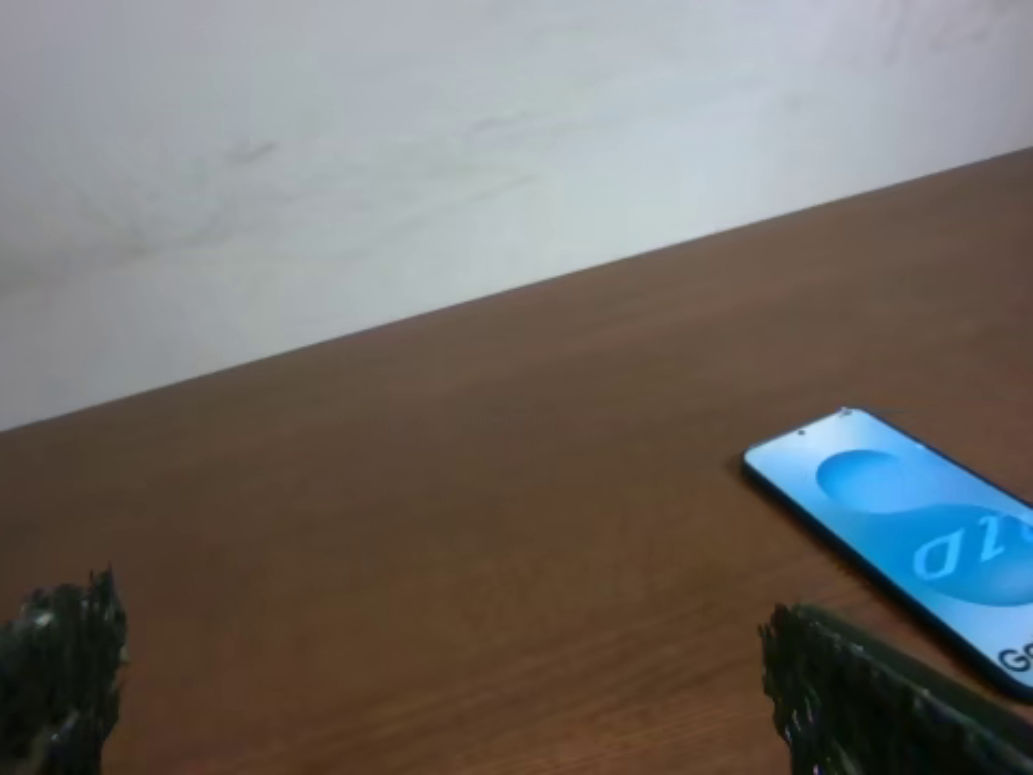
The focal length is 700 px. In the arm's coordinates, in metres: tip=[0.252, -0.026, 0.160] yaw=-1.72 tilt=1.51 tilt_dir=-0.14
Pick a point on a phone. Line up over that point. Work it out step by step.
Phone: pixel (1003, 578)
Spot straight below the gripper: below the picture
Offset right in the picture ~ 0.177 m
Offset up in the picture ~ 0.130 m
Picture right, in the arm's axes = (cos(yaw), sin(yaw)) = (cos(-1.72), sin(-1.72)) = (-0.149, -0.989)
Picture up, in the arm's axes = (-sin(yaw), cos(yaw)) = (0.989, -0.149)
Move = offset right * picture right + offset up * picture up = 0.177 * (-0.149, -0.989) + 0.130 * (0.989, -0.149) = (0.102, -0.194) m
New position = tip + move = (0.252, -0.026) + (0.102, -0.194) = (0.354, -0.220) m
Distance to move = sqrt(0.102**2 + (-0.194)**2) = 0.219 m
Lined up before moving (within 0.02 m)? 0.219 >= 0.02, so no
